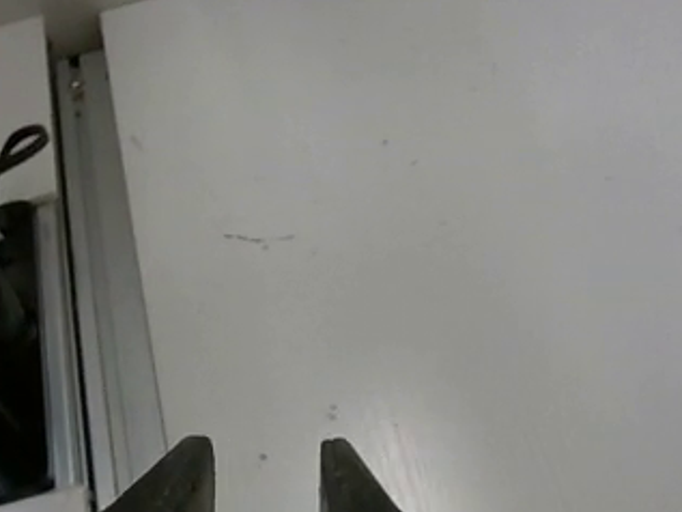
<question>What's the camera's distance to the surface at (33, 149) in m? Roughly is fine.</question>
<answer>0.45 meters</answer>
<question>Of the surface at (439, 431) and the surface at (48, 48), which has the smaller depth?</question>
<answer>the surface at (439, 431)</answer>
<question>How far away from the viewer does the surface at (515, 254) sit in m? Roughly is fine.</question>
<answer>0.46 meters</answer>
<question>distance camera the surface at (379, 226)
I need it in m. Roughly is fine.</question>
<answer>0.48 meters</answer>
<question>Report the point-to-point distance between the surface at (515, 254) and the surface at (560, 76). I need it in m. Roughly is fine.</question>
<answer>0.15 meters</answer>
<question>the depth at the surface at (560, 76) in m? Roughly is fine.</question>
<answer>0.55 meters</answer>
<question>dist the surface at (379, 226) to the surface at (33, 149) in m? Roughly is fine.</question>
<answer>0.19 meters</answer>
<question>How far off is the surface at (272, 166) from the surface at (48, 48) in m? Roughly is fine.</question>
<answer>0.23 meters</answer>
